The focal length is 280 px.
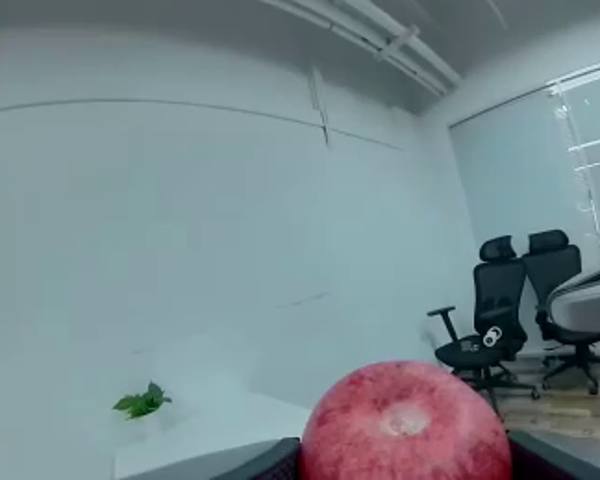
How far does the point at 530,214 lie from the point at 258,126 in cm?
209.5

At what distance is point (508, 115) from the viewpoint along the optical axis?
1.93 meters

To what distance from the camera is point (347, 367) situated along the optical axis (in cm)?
145.4

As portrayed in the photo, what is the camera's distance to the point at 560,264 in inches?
58.97

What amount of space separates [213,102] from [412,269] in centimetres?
164.1

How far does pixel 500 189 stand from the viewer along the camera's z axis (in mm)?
2021

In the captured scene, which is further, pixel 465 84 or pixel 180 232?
pixel 465 84

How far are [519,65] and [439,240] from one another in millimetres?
1704

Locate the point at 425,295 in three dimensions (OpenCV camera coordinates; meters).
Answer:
(0.955, 0.412, 1.991)

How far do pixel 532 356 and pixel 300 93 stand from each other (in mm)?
2734

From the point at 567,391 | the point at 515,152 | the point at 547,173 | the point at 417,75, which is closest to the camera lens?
the point at 567,391

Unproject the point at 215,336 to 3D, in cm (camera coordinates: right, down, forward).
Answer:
(-37.1, 38.9, 118.0)

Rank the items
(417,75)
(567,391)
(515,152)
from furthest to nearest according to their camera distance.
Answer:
(417,75), (515,152), (567,391)

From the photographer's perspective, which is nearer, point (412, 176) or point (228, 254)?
point (228, 254)

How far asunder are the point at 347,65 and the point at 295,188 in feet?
4.22

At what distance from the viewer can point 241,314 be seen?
4.151 feet

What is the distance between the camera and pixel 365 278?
170.8cm

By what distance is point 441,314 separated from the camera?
1.76m

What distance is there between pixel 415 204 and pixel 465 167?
0.66 m

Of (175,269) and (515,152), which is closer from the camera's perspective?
(175,269)

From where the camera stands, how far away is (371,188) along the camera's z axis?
1.96 metres

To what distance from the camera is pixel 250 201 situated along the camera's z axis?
57.04 inches

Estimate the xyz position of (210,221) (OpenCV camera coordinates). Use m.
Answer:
(-0.397, -0.087, 1.315)
